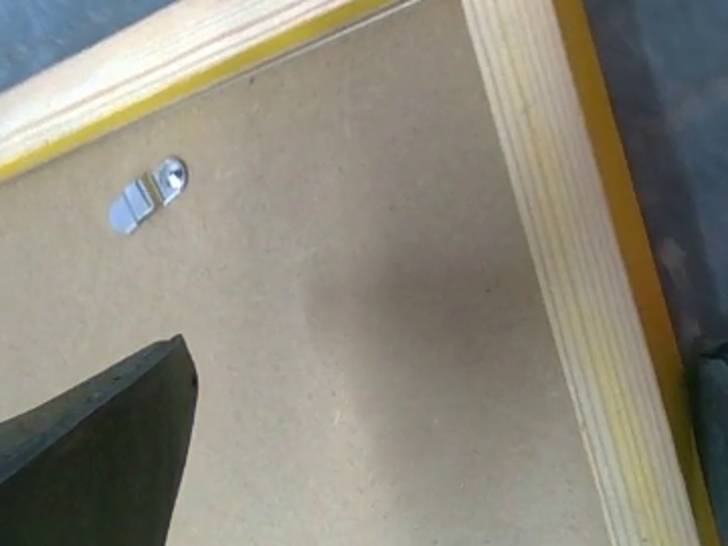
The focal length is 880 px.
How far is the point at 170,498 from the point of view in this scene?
0.459ft

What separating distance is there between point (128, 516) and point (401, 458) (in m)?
0.07

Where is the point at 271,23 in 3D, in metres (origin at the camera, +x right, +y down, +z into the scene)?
(-0.017, -0.048, 0.171)

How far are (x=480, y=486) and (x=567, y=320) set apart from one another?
4.0 centimetres

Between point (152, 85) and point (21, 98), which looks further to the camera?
point (21, 98)

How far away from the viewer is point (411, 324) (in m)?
0.17

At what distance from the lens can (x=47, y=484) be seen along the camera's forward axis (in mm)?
99

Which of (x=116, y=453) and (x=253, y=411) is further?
(x=253, y=411)

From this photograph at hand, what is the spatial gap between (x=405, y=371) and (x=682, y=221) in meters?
0.06

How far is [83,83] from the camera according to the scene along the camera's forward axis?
7.78 inches

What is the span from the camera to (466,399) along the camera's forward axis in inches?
6.52

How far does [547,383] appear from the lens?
157mm

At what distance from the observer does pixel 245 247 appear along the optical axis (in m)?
0.19

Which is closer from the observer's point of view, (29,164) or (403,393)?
(403,393)

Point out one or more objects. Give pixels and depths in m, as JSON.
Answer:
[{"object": "backing panel", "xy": [362, 439], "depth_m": 0.179}]

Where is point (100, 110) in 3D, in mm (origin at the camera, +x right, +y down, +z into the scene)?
(-57, -36, 197)

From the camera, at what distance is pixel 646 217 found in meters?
0.15
